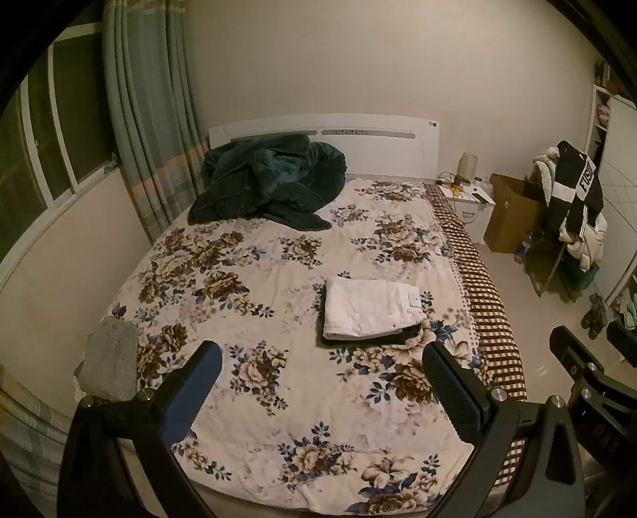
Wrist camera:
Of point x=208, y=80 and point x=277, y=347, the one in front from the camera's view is point x=277, y=347.
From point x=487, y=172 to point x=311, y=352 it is 211 cm.
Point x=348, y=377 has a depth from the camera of 68 cm.
